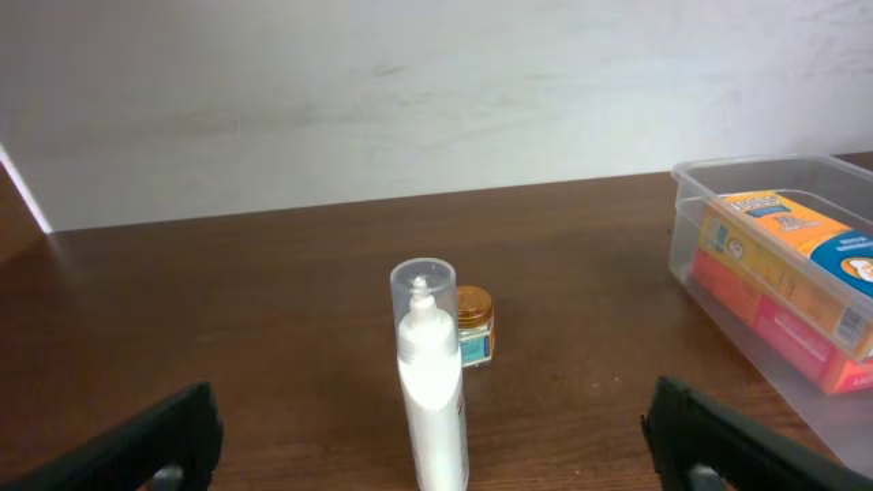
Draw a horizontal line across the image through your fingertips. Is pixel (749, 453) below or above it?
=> below
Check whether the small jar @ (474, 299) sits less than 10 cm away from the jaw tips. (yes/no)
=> no
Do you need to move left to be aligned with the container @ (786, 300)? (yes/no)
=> no
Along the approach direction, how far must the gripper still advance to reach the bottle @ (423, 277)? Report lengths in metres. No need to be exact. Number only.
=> 0.10
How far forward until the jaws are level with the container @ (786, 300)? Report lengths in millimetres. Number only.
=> 163
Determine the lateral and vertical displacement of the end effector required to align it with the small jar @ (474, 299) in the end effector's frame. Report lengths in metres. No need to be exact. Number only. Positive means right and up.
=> 0.03, -0.10
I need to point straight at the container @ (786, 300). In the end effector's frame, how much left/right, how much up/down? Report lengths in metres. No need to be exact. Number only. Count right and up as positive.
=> 0.22, -0.08
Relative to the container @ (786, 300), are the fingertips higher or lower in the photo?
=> lower
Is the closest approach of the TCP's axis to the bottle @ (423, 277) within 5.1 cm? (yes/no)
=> yes
